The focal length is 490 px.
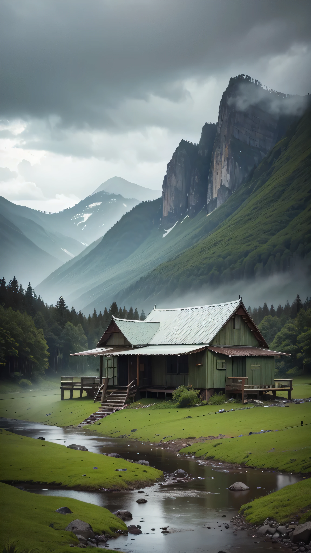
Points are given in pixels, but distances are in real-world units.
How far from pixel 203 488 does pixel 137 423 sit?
19999mm

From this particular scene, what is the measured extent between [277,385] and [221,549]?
35.7 meters

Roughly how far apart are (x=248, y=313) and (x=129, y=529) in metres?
33.8

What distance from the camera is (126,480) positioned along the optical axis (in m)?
22.0

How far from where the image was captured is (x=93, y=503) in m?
18.3

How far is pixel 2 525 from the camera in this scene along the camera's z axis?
13.3 m

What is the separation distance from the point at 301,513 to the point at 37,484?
1127cm

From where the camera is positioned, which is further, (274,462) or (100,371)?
(100,371)

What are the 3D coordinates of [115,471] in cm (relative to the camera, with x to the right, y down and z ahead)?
(-186, 916, 2305)

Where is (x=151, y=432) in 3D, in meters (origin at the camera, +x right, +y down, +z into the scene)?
(-0.30, 11.77, 36.94)

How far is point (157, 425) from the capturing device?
3859 cm

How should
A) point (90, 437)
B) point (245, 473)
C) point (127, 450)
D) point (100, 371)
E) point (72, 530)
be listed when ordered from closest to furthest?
point (72, 530) < point (245, 473) < point (127, 450) < point (90, 437) < point (100, 371)

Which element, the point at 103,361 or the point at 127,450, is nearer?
the point at 127,450

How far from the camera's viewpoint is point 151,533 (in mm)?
15555

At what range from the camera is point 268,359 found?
49688mm

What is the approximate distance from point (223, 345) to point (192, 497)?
2925cm

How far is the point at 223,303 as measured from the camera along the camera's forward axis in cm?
5444

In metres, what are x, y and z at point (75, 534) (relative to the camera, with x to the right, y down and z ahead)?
(-2.30, 7.42, 14.07)

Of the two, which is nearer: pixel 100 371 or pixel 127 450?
pixel 127 450

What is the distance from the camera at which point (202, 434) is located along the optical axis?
109ft

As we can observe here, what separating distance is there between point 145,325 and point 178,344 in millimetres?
8146

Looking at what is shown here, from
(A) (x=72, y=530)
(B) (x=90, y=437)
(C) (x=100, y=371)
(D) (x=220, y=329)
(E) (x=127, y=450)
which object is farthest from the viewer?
(C) (x=100, y=371)

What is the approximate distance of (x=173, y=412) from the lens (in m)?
42.4
